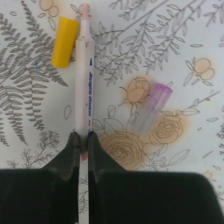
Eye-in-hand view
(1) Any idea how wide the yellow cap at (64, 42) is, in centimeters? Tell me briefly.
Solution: Probably around 1.2 cm.
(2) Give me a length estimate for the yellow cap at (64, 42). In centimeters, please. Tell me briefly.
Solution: close to 3.1 cm
